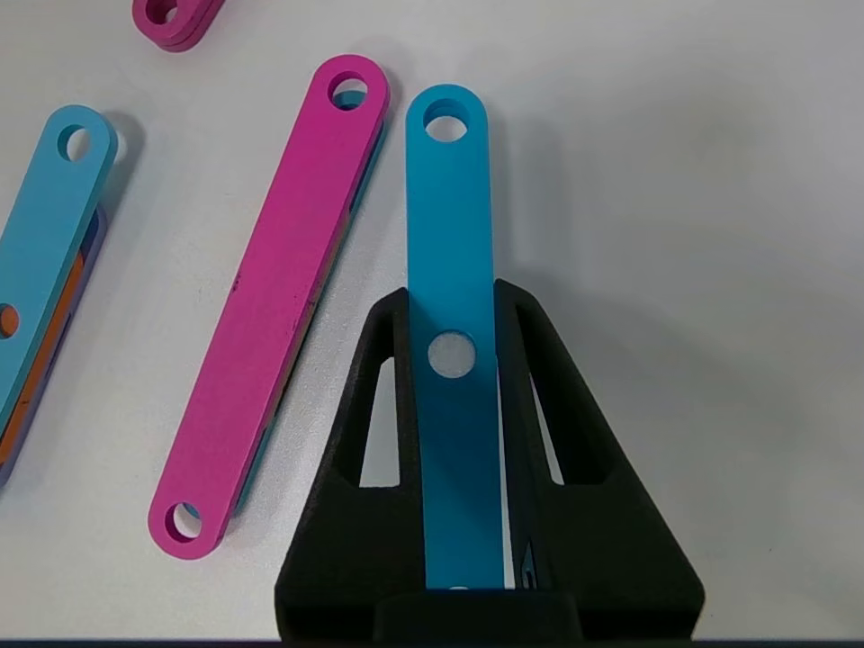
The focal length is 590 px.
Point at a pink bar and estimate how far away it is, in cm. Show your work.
Location: (299, 230)
Endpoints: (174, 556), (365, 58)
Apparent span = √((365 - 174)² + (556 - 58)²) = 533 px
Actual span ≈ 13.0 cm
Depth = focal length · actual span / apparent span = 590 · 13.0 / 533 = 14.4 cm
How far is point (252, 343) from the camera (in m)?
0.142
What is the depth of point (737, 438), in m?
0.134
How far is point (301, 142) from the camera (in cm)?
14.2
